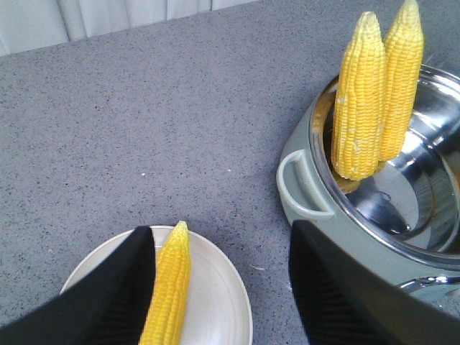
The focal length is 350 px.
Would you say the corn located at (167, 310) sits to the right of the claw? no
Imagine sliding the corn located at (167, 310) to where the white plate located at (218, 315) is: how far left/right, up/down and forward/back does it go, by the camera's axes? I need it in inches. right by 2 inches, down by 1 inch, forward by 2 inches
